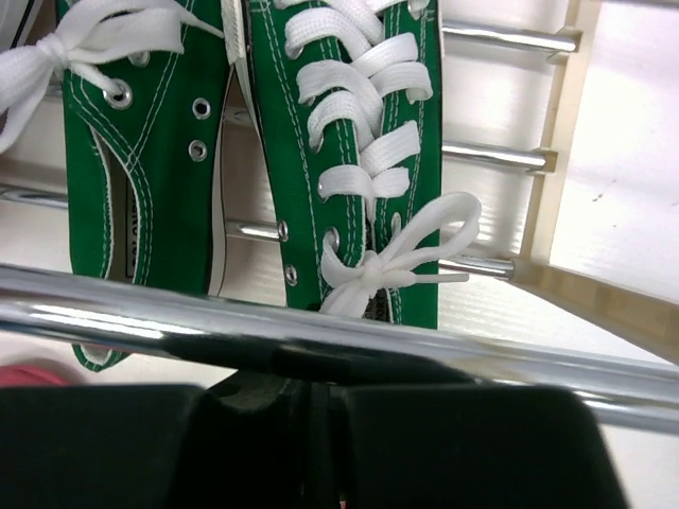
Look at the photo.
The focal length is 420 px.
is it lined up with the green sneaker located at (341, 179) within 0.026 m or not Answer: No.
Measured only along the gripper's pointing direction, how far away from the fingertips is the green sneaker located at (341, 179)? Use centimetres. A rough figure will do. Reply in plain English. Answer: Along the gripper's pointing direction, the green sneaker located at (341, 179) lies ahead of the fingertips by 2 cm.
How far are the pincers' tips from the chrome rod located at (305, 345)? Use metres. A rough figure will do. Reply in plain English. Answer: Straight-line range from the fingertips to the chrome rod located at (305, 345): 0.07 m.
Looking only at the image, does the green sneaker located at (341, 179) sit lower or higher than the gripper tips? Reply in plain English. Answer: The green sneaker located at (341, 179) is higher in the image.
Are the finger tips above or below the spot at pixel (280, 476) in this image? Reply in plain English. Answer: In the image, the finger tips are above the spot at pixel (280, 476).
